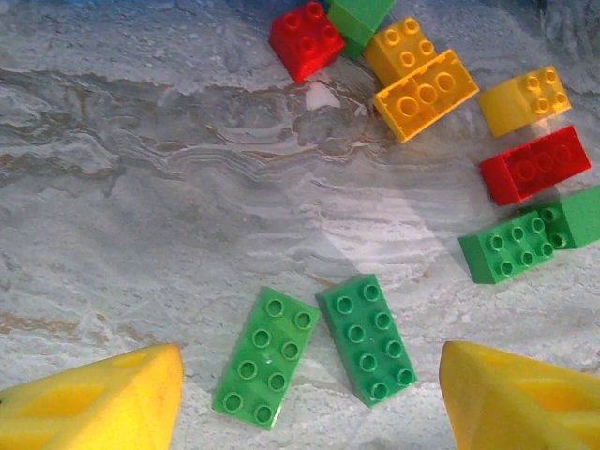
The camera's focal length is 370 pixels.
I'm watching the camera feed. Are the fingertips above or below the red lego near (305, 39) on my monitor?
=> In the image, the fingertips are below the red lego near (305, 39).
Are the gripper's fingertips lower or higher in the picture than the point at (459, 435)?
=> In the picture, the gripper's fingertips appear higher than the point at (459, 435).
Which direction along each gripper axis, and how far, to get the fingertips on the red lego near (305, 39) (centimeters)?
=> That's 0.3 cm left, 7.7 cm up and 16.1 cm forward.
